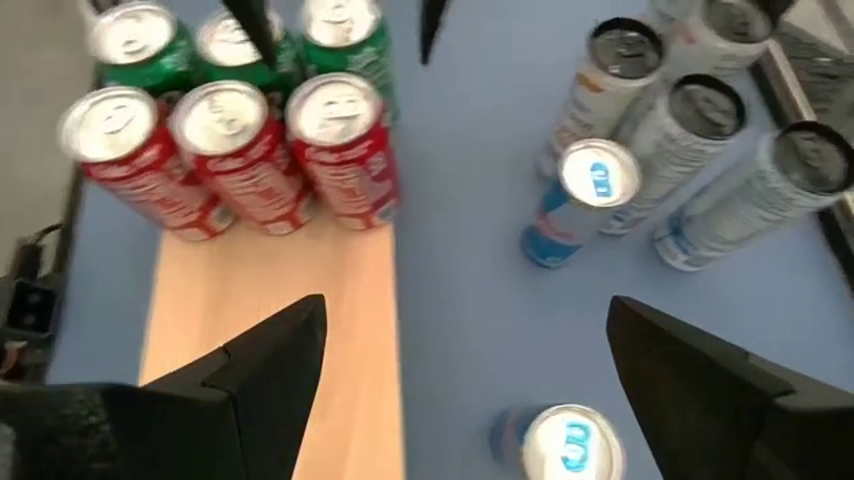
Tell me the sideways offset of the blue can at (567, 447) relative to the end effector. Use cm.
right by 6.1
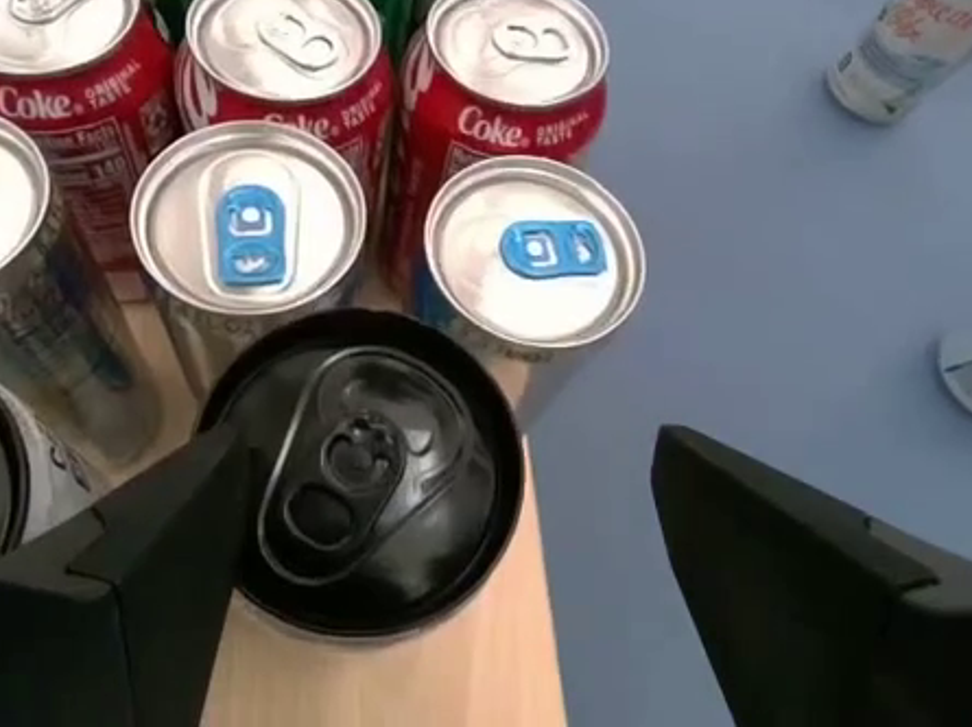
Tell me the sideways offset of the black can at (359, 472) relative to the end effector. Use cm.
left by 1.6
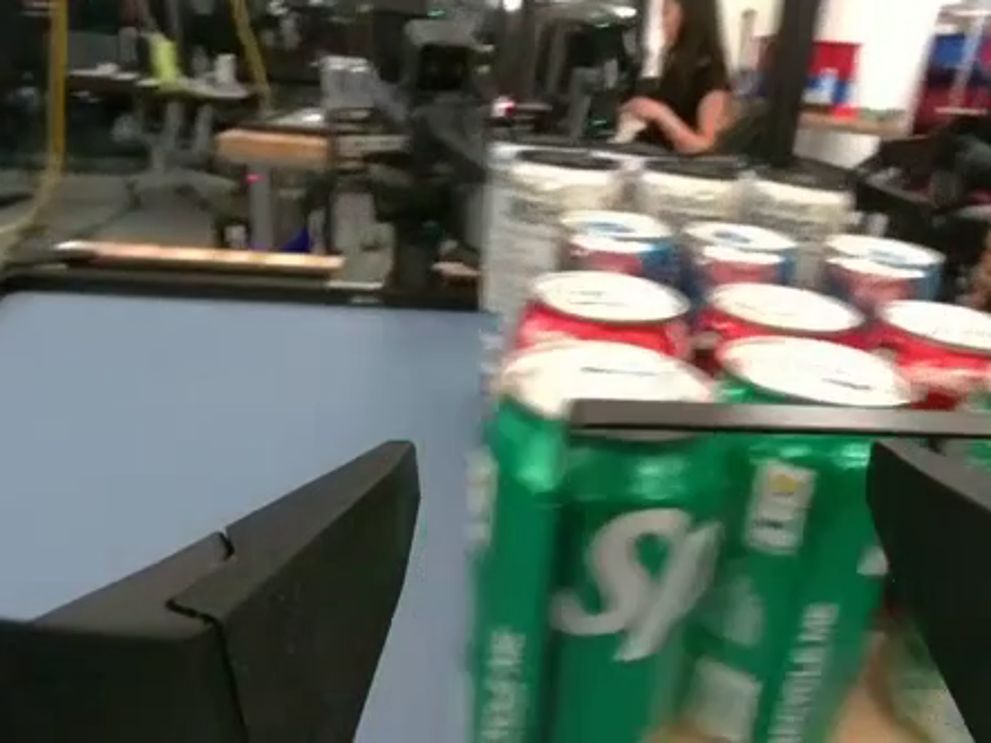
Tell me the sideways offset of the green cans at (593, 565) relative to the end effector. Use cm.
left by 0.7
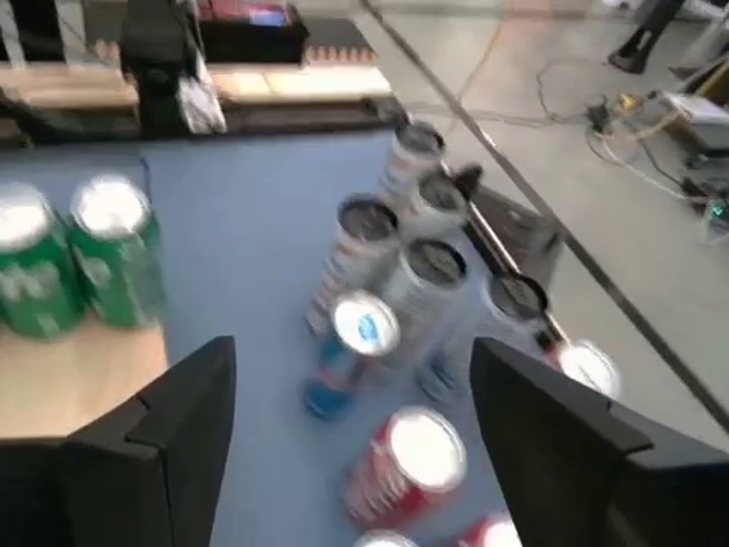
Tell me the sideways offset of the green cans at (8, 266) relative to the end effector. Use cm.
left by 21.7
